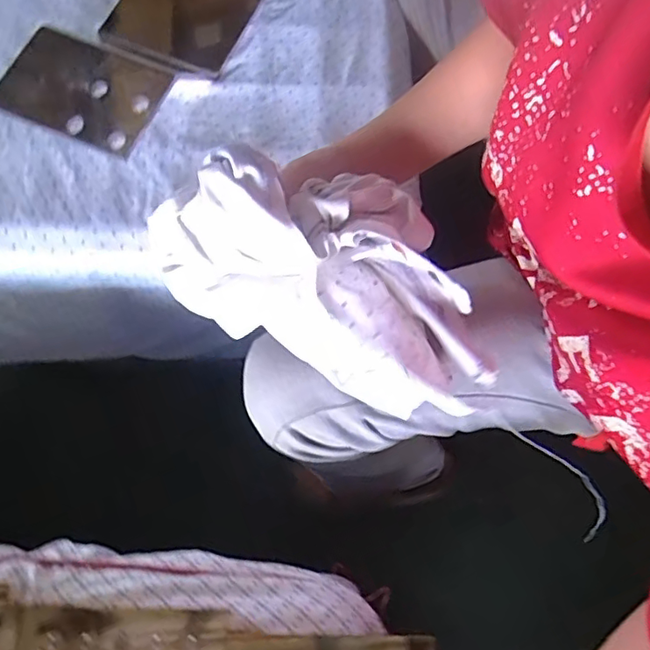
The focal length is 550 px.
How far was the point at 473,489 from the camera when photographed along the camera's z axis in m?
0.84

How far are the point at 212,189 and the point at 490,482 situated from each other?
681 mm

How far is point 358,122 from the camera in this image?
1.947 feet

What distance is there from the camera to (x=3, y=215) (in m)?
0.53

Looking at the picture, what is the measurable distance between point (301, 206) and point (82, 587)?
1.099 feet

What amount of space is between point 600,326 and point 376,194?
0.538 ft

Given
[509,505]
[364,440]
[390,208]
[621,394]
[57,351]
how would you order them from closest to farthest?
[621,394], [390,208], [364,440], [57,351], [509,505]

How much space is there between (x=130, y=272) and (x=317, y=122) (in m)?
0.25

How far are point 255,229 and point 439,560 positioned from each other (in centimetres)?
63.4

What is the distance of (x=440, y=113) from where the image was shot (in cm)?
41.6

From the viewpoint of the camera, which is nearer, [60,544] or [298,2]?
[60,544]

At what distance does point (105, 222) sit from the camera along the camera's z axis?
1.735ft

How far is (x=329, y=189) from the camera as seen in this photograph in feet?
1.22

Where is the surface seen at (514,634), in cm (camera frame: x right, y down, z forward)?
(25.0, 40.8, 72.7)

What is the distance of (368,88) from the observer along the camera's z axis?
1.980ft

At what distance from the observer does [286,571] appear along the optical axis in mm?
452

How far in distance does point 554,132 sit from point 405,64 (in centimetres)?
40.3

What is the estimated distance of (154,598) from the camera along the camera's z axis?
419 millimetres

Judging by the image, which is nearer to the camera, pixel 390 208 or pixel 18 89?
pixel 390 208

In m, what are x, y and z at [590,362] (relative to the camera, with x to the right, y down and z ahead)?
(0.143, 0.020, 0.297)

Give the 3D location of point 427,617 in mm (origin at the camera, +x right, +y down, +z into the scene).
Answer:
(141, 401, 756)

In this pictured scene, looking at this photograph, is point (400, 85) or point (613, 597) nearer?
point (400, 85)

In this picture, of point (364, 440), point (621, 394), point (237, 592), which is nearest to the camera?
point (621, 394)
